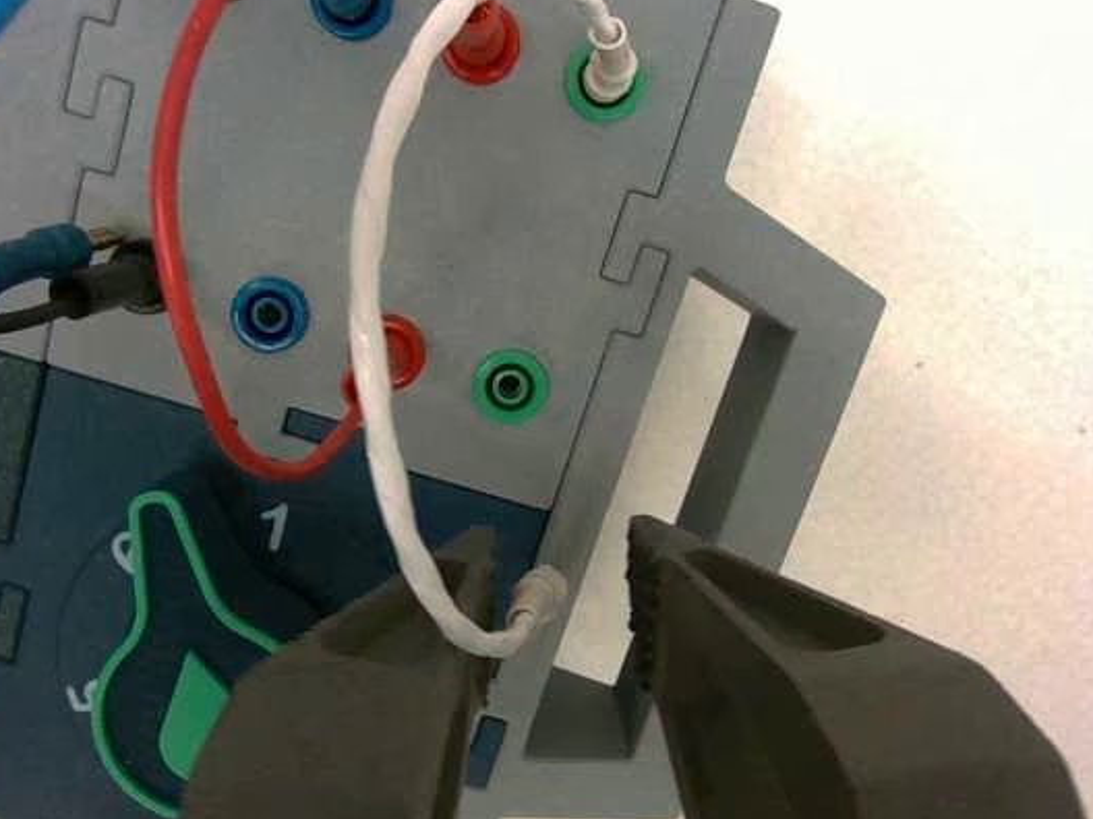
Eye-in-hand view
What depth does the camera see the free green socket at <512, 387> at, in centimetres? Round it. 16cm.
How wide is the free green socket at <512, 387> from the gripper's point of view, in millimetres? 14mm.
